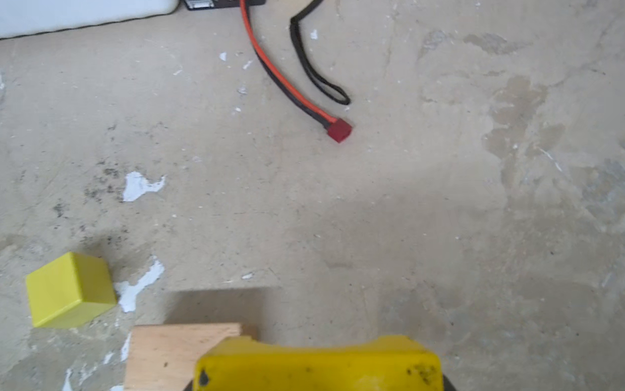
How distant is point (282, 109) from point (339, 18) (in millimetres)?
83

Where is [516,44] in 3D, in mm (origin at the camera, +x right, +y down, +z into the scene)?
(140, -96, 235)

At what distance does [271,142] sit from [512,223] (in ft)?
0.515

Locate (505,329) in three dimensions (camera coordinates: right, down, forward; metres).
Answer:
(0.103, 0.067, 0.180)

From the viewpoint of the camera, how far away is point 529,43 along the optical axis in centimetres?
23.4

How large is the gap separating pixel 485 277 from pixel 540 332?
0.117 feet

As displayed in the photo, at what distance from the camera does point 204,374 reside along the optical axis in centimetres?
6.7

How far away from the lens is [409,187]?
212 mm

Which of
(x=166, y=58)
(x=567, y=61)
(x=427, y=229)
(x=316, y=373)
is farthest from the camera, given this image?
(x=166, y=58)

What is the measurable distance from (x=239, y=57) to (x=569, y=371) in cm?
27.6

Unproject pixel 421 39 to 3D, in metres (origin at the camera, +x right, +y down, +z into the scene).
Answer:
(0.078, -0.104, 0.247)

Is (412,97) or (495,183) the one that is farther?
(412,97)

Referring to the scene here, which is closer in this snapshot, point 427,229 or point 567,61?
point 427,229

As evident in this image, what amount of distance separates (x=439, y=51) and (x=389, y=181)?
0.323 feet

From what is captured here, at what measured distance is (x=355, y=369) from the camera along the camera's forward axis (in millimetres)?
68

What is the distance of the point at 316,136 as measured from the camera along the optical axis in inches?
9.15

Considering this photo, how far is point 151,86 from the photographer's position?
265 mm

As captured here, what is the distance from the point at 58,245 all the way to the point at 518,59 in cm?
33.3

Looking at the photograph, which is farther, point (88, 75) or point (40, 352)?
point (88, 75)

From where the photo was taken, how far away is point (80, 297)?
0.186 meters

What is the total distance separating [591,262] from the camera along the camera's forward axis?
0.186m

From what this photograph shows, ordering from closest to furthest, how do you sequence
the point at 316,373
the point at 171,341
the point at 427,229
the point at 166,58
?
the point at 316,373
the point at 171,341
the point at 427,229
the point at 166,58

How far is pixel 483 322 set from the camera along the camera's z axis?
0.183 m
